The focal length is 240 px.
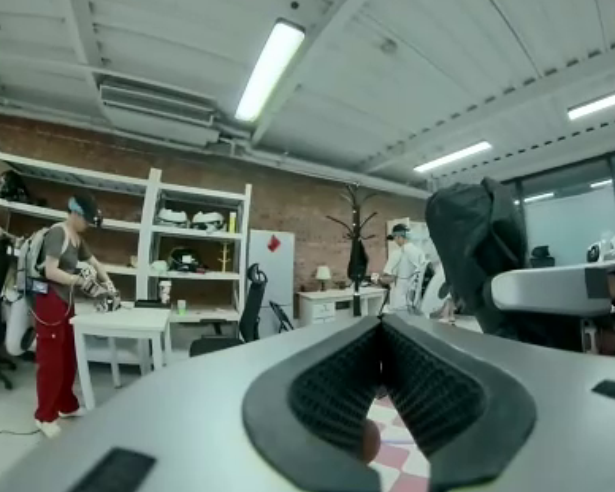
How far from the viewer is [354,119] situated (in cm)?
271.5

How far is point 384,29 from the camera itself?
131.6 cm

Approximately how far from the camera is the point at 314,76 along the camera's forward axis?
6.646ft

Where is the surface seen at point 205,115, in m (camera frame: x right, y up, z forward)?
(-1.243, 1.411, 2.521)

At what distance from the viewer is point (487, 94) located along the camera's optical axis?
175.8cm

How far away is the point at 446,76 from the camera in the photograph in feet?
5.498

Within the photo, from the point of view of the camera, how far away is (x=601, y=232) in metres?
1.953

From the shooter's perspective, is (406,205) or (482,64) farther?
(406,205)

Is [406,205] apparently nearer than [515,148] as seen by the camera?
No

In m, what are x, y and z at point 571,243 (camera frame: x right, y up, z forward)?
(4.161, -0.209, 2.423)

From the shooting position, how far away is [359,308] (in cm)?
165.3

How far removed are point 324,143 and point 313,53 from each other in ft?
6.507

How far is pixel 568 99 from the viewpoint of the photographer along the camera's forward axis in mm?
1356

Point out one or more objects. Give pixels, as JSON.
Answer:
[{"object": "umbrella", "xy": [485, 256]}]

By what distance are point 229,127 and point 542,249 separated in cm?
491.2

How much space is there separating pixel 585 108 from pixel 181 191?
433.7 cm

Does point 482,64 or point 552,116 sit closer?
point 482,64

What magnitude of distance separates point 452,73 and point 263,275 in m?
2.664
